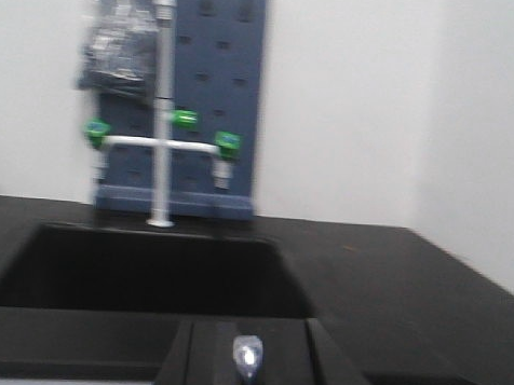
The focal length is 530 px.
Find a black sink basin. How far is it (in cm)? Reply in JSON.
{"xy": [71, 266], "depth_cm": 114.3}
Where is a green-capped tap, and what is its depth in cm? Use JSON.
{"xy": [95, 129], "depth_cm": 96.6}
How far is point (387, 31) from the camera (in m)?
1.352
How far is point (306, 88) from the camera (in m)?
1.356
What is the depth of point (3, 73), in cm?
123.9
